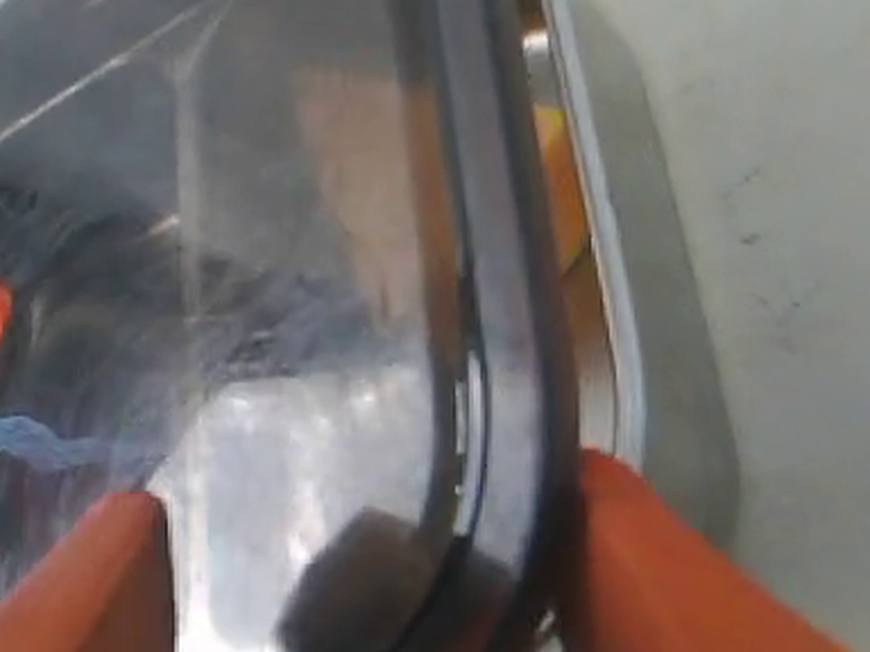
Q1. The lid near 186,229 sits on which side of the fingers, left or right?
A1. left

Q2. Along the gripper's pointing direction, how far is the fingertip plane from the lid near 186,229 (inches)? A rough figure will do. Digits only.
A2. 2

